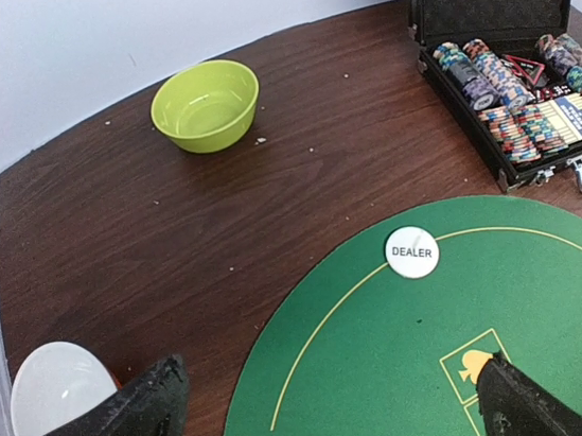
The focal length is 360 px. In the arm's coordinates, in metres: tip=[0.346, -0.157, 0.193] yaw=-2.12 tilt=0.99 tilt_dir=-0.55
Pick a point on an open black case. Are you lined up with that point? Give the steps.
Open black case: at (521, 93)
Going straight down, the gripper lands at: (334, 393)
Offset right in the image ≈ 0.211 m
Offset up in the image ≈ 0.285 m
Image right, in the arm's axes = (cos(yaw), sin(yaw)) = (cos(-2.12), sin(-2.12)) = (-0.522, -0.853)
Image up, in the arm's axes = (-sin(yaw), cos(yaw)) = (0.853, -0.522)
Move = offset right × image right + offset up × image up = 0.211 × (-0.522, -0.853) + 0.285 × (0.853, -0.522) = (0.133, -0.329) m
Goal = tip + move = (0.346, -0.157) + (0.133, -0.329) = (0.479, -0.486) m
Distance to move = √(0.133² + (-0.329)²) = 0.355 m
Lined up (within 0.02 m)? 0.355 ≥ 0.02, so no
